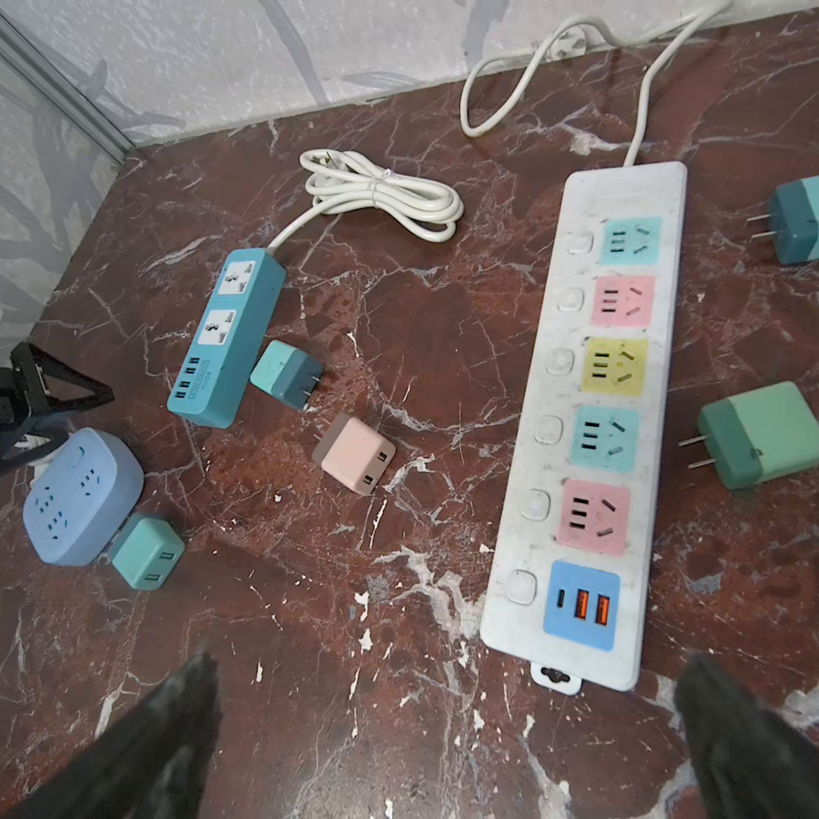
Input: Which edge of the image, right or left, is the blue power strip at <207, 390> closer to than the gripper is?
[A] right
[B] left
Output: [B]
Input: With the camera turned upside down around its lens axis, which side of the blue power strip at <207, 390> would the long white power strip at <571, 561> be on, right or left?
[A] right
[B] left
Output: [B]
